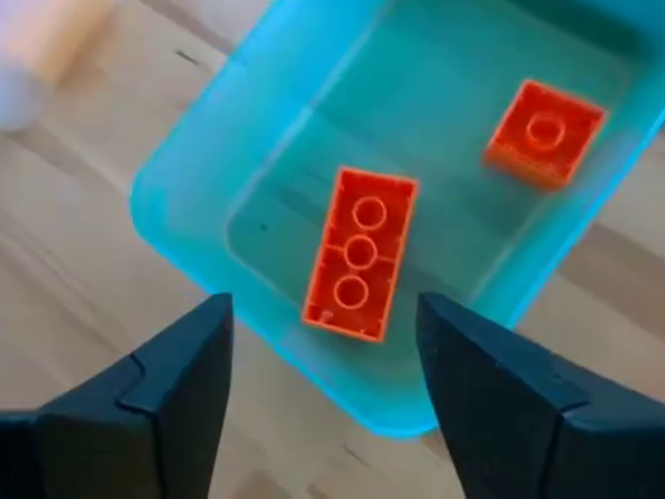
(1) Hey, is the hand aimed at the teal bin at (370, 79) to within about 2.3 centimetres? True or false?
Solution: False
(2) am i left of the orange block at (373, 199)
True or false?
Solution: True
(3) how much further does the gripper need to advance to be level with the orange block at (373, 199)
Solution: 9.3 centimetres
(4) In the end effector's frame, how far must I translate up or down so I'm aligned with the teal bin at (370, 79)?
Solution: Up by 4.1 centimetres
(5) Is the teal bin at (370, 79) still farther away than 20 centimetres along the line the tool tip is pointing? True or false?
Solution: False
